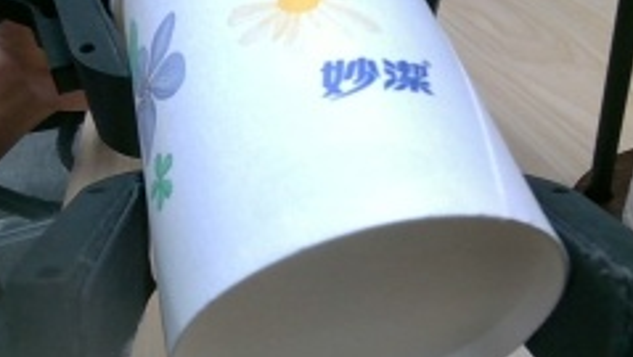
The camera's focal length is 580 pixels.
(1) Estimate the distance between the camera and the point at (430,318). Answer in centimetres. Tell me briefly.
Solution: Estimated at 7.3 cm.
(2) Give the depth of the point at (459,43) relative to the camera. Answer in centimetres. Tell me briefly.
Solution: Somewhere near 32.9 cm.
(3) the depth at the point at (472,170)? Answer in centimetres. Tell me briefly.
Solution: Around 6.2 cm.
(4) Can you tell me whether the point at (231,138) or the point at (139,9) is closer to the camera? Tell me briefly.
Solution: The nearer one is the point at (231,138).
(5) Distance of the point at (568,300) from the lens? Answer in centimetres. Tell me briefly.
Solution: Its depth is about 7.6 cm.
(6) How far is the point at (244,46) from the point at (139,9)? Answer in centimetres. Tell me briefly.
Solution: Roughly 3.5 cm.
